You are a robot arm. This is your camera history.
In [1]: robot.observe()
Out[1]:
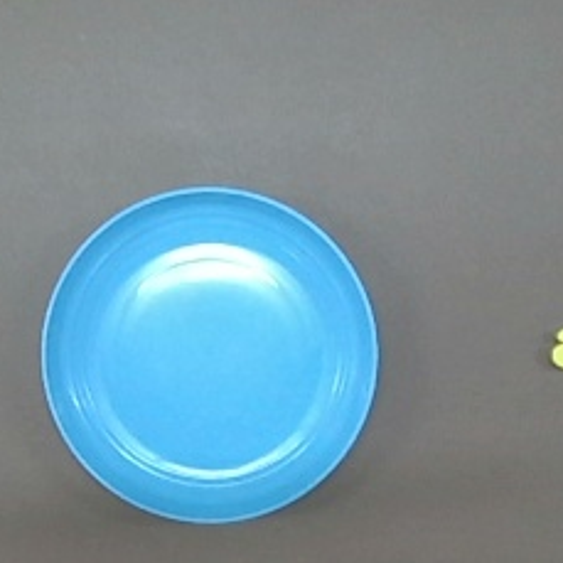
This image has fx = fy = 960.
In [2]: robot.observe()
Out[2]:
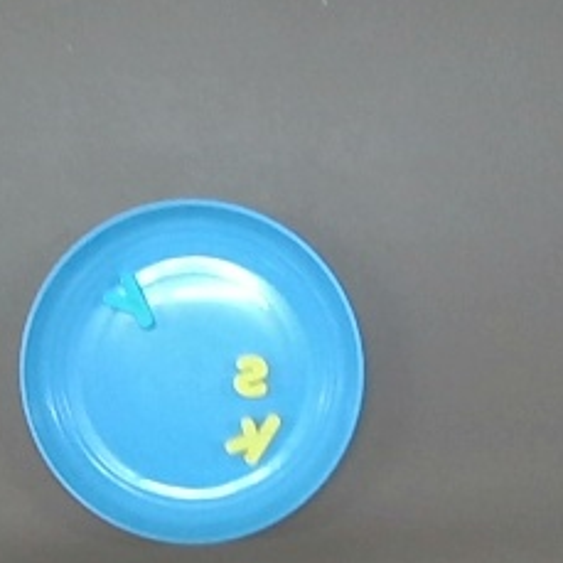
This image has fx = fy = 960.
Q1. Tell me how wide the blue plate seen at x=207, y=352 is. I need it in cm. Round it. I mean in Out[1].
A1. 20 cm

